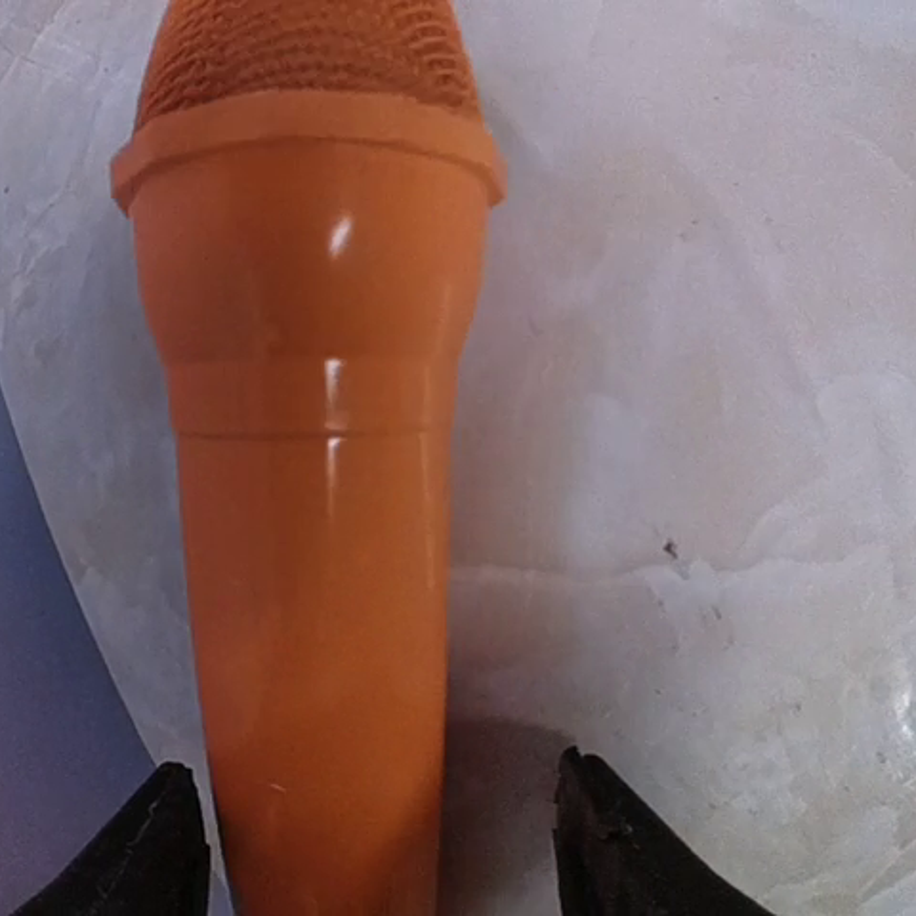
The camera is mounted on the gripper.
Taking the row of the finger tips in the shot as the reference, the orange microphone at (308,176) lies above it.
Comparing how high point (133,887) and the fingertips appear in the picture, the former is lower.
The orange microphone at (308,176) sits 9cm from the gripper's fingertips.
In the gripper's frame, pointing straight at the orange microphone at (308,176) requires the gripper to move up.
